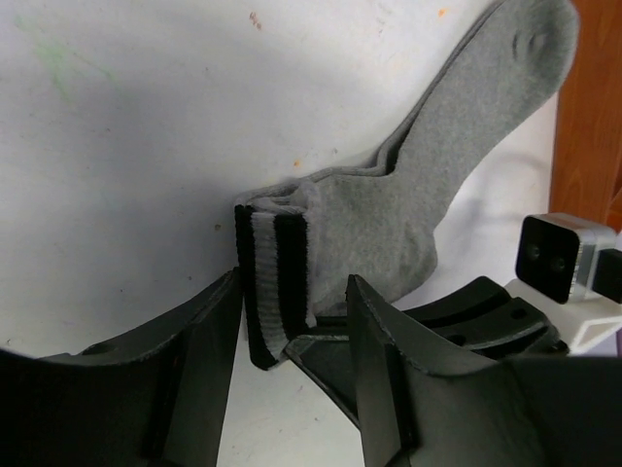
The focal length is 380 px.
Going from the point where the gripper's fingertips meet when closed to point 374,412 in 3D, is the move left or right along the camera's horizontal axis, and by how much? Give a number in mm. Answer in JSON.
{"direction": "right", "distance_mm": 20}

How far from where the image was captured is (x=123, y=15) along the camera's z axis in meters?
0.11

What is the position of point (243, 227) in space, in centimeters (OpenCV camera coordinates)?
(-2.5, -0.3, 14.2)

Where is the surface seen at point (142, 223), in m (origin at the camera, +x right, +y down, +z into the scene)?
(-0.058, -0.004, 0.131)

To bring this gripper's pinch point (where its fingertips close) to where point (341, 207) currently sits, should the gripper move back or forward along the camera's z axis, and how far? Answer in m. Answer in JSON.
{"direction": "forward", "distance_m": 0.039}

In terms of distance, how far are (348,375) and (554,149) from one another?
0.29 metres

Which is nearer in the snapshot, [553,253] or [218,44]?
[218,44]

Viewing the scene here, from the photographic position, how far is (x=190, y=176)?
136mm

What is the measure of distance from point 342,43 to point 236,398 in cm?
17.4

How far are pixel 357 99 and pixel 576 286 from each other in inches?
5.73

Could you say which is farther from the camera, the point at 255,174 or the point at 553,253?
the point at 553,253

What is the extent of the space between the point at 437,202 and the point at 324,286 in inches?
3.58

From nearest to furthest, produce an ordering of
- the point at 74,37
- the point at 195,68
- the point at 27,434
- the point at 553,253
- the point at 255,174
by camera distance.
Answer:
the point at 27,434
the point at 74,37
the point at 195,68
the point at 255,174
the point at 553,253

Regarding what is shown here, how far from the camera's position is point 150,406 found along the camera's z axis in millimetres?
65

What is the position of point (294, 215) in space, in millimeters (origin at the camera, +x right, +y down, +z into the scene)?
(-5, -8, 143)

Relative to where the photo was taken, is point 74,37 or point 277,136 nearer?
point 74,37

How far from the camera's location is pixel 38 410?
43mm

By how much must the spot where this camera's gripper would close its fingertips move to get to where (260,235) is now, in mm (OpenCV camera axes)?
(-12, -18, -7)

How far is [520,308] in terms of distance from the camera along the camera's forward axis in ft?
0.60

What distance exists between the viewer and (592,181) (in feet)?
1.08

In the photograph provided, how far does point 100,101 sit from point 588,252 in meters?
0.22

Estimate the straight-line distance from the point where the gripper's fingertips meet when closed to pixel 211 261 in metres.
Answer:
0.04

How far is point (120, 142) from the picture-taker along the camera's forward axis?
0.12 meters

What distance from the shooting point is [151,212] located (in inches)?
5.17

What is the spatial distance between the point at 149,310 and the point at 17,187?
2.40 inches

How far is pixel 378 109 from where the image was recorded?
18.2 centimetres

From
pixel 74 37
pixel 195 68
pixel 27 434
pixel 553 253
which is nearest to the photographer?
pixel 27 434
